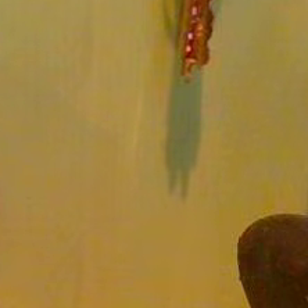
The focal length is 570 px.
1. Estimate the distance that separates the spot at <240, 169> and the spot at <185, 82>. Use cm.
4.8 cm.
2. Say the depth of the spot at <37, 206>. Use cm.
19.3 cm.
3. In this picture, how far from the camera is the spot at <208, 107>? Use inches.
8.2 in.
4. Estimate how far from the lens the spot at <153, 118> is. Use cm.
20.0 cm.
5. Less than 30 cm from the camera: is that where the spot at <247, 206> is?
Yes.
